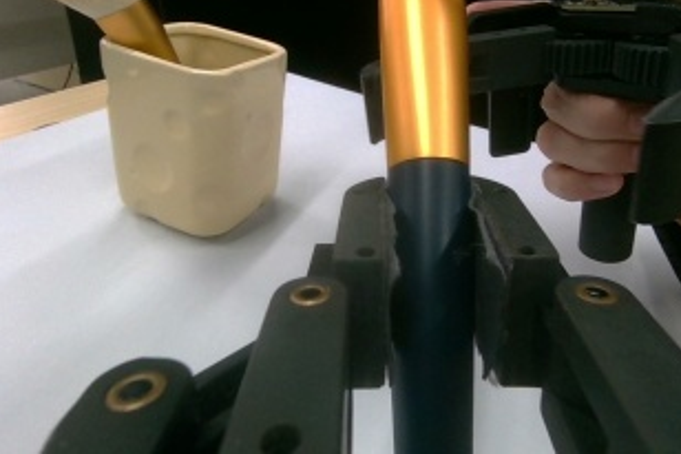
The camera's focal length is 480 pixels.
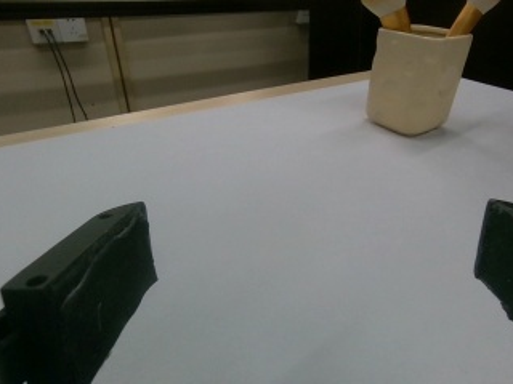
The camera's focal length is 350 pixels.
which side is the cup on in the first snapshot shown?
left
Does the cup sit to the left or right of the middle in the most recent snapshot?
right
